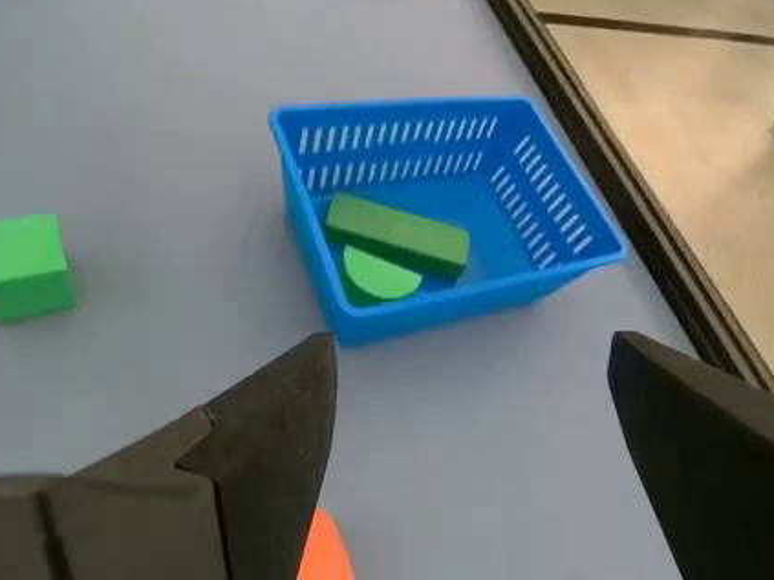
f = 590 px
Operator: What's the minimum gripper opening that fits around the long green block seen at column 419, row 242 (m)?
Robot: 0.026 m
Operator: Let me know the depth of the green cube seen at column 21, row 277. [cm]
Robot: 21.5 cm
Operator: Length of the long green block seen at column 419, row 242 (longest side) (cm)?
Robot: 7.4 cm
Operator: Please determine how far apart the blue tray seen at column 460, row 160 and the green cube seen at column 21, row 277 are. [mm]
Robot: 221 mm
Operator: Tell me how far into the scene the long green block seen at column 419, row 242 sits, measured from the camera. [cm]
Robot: 30.3 cm
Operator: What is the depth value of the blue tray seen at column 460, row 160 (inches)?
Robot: 13.4 in
